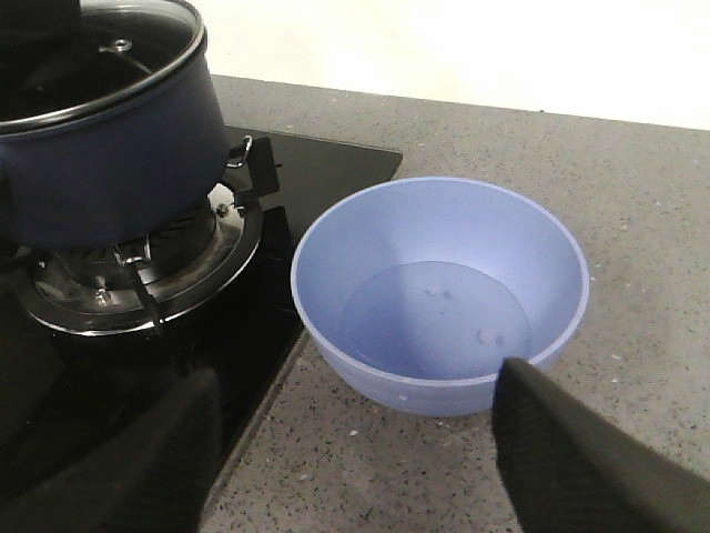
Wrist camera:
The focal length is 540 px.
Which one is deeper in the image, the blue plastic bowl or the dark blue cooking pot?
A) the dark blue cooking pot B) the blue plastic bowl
B
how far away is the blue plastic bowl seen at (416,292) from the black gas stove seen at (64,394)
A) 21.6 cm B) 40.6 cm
A
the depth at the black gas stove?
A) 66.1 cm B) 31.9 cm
B
